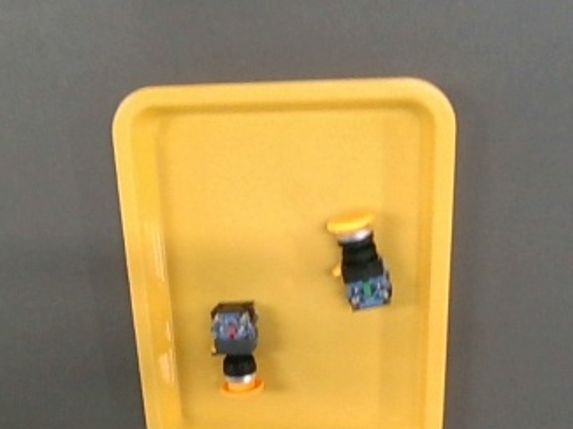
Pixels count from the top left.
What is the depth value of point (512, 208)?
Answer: 54.4 cm
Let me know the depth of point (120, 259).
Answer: 60.5 cm
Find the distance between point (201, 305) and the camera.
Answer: 59.9 cm
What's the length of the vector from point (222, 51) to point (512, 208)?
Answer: 25.9 cm
